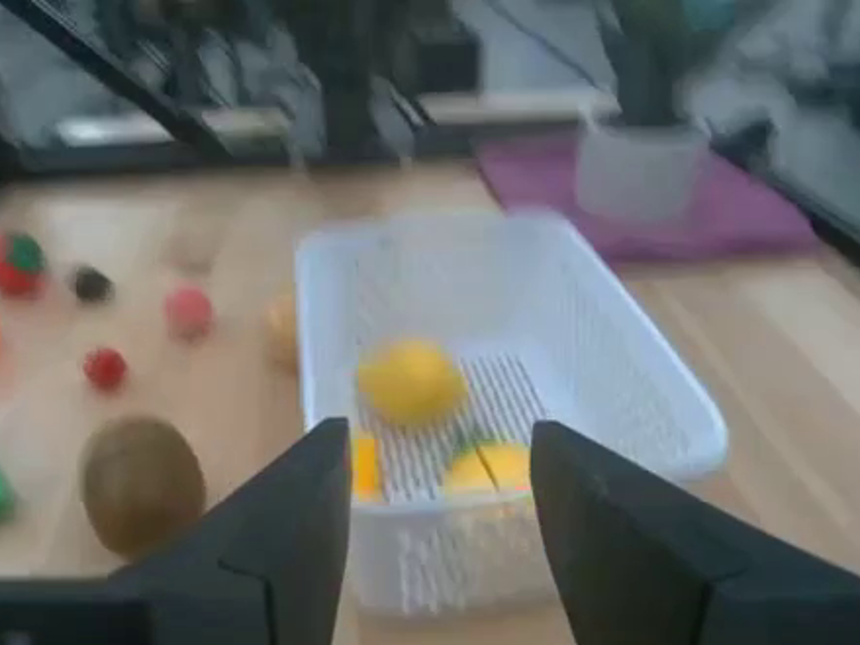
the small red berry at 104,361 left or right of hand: left
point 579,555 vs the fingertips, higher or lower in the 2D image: lower
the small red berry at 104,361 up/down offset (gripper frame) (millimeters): down 86
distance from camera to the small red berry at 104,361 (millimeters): 384
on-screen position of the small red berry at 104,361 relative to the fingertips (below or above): above
